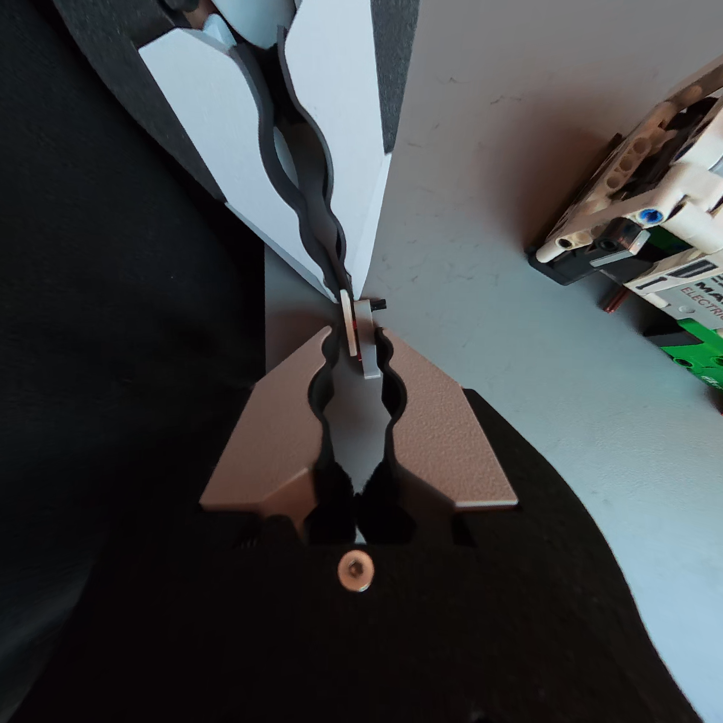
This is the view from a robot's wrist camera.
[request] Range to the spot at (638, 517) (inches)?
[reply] 5.6 inches.
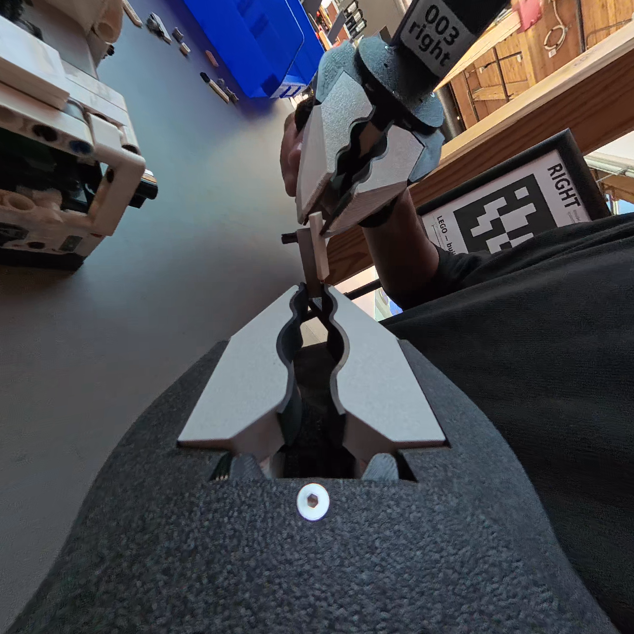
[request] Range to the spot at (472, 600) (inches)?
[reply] 1.5 inches.
